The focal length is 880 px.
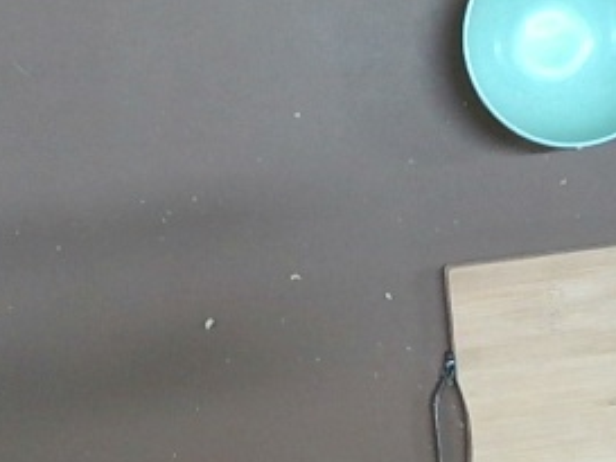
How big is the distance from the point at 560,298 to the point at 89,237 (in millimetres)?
317

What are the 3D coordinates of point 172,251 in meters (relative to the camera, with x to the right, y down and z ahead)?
(-0.091, 0.014, 0.586)

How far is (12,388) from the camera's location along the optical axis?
0.600 metres

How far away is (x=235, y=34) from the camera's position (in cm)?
56.6

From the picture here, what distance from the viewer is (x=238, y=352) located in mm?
597

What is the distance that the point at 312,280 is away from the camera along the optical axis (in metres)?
0.590

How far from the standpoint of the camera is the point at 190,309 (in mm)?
592

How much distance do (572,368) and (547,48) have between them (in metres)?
0.214

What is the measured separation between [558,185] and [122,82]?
29.6 centimetres

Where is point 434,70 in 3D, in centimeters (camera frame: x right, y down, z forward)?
(8.3, -10.5, 57.0)

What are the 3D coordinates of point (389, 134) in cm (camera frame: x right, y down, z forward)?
(5.4, -6.4, 57.6)

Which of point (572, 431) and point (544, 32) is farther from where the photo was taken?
point (572, 431)

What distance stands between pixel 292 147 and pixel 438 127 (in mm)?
97

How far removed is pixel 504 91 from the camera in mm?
551

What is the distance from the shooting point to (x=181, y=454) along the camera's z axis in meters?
0.607

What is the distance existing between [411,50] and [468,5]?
0.151 ft

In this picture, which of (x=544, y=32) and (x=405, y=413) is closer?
(x=544, y=32)

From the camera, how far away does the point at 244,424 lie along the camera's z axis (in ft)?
1.982

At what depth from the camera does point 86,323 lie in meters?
0.593

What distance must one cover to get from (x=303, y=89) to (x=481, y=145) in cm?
12.3
